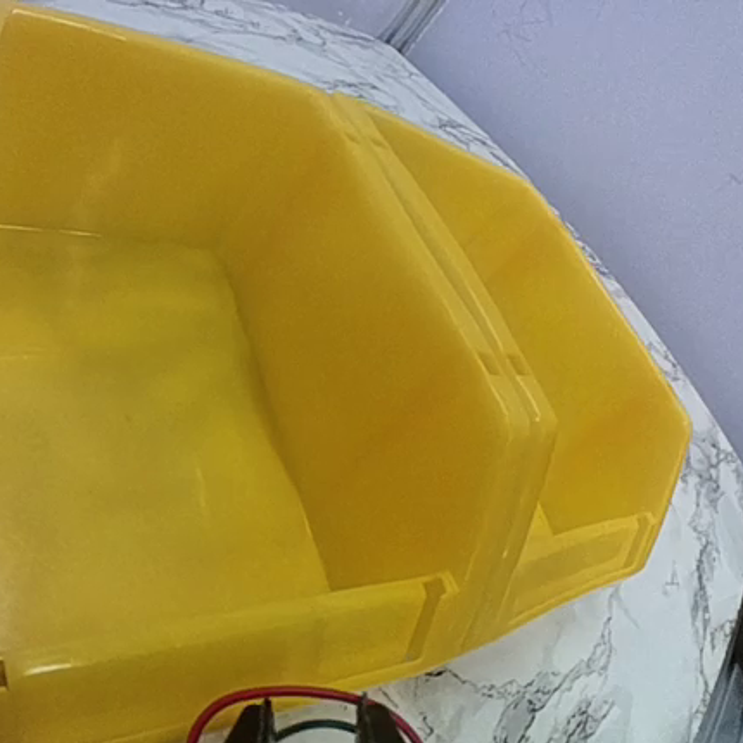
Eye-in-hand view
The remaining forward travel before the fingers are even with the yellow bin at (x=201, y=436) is 3.6 in.
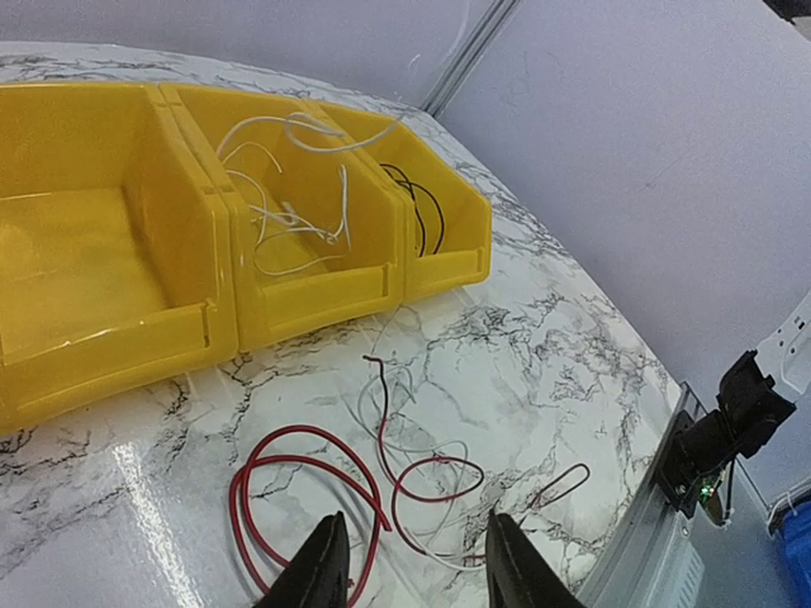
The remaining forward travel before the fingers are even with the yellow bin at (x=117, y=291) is 4.7 in.
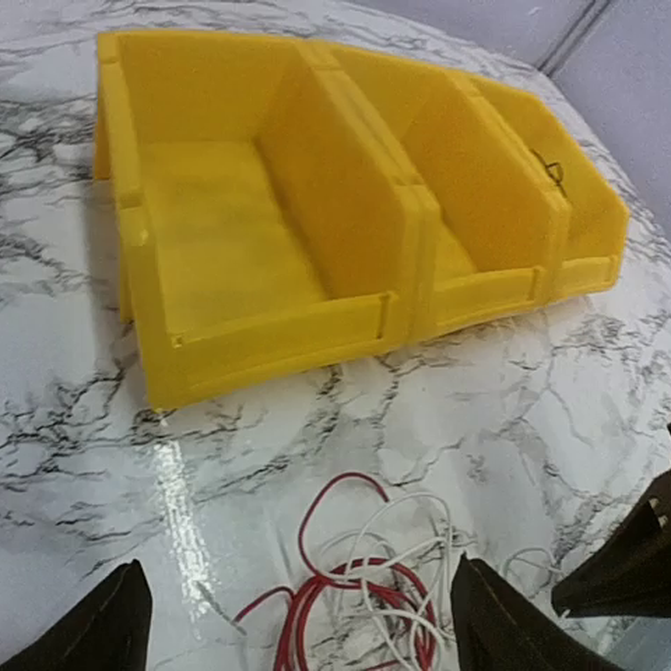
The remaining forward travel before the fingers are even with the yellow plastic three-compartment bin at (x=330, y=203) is 7.0 in.
